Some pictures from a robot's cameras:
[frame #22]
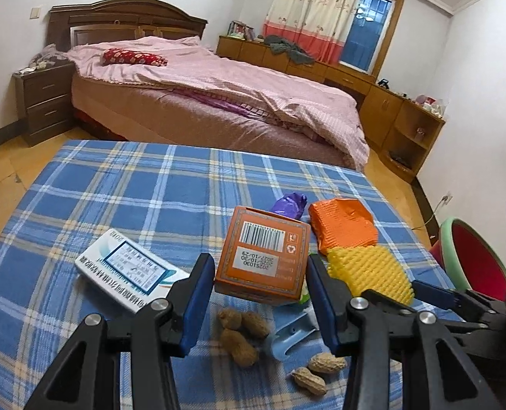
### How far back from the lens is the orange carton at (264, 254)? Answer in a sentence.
I'd say 4.5 inches.

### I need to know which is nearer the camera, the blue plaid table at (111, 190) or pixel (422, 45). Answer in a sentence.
The closer one is the blue plaid table at (111, 190).

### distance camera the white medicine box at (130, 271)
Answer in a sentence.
The depth is 6.0 inches.

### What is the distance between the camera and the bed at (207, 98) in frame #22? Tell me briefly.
Close to 36.3 inches.

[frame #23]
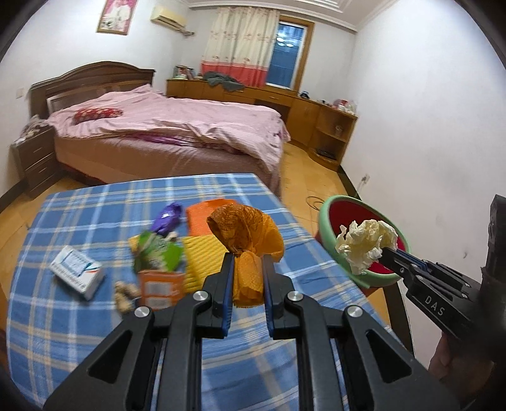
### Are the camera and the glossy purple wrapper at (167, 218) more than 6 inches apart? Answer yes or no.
yes

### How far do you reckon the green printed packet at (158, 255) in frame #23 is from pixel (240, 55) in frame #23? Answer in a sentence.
The distance is about 143.2 inches.

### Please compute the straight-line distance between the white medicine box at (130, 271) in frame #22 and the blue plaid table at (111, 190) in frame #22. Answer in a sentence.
I get 5.1 inches.

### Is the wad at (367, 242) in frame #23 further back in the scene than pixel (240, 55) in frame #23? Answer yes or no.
no

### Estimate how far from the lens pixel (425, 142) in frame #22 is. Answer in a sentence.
The camera is 79.3 inches from pixel (425, 142) in frame #22.

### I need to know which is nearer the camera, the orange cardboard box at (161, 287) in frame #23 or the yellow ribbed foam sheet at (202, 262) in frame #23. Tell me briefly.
The orange cardboard box, by the look of it.

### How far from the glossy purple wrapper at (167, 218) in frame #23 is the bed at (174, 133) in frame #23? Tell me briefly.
Somewhere around 30.8 inches.

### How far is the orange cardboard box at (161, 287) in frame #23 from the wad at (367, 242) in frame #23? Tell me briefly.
Best guess: 8.0 inches.

